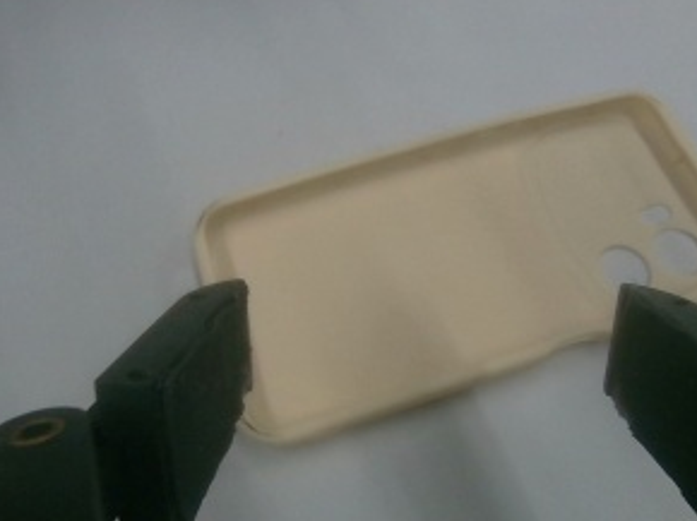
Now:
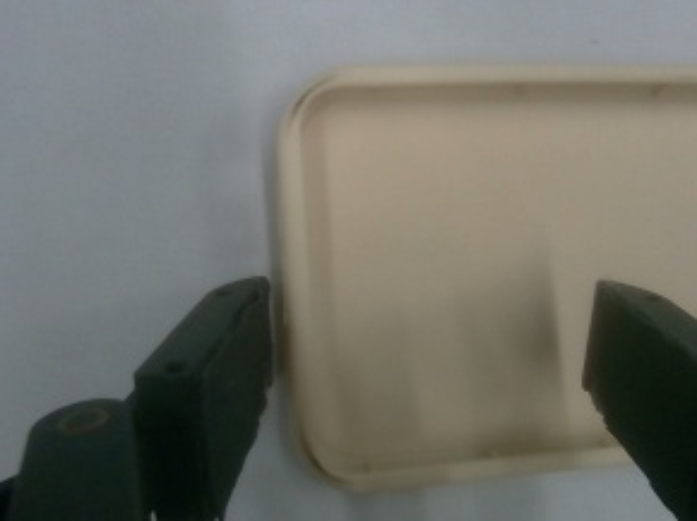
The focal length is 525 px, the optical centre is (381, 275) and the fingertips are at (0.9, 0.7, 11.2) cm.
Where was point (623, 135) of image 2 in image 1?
[414, 186]
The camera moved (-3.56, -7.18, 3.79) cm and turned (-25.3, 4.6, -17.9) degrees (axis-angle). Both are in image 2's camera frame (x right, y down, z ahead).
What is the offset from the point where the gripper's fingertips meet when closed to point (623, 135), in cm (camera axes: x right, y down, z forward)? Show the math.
In image 1: (414, 186)
Lens distortion: small
Corrected for the turn = (414, 186) rotated by (25.3, -4.6, 17.9) degrees = (446, -74)
Disparity in y = -74 − 135 = -209 px
Pixels from centre = -74 − 275 = -349 px
Depth = (focal length × move down − pixels from centre × move ahead) ÷ disparity = (525 × (-7.18) − (-349) × 3.79) ÷ (-209) = (-3769.5 − (-1322.71)) ÷ (-209) = -2446.79 ÷ (-209) = 11.7 cm
Right of the camera = (x − centre x) × depth ÷ focal length = (623 − 381) × 11.7 ÷ 525 = 5.4 cm
Down from the camera = (y − centre y) × depth ÷ focal length = (135 − 275) × 11.7 ÷ 525 = -3.1 cm
Offset = (right, down, depth) − fingertips = (5.4, -3.1, 11.7) − (0.9, 0.7, 11.2) = (4.5, -3.8, 0.5) cm
Is that point where the fingertips would close? no
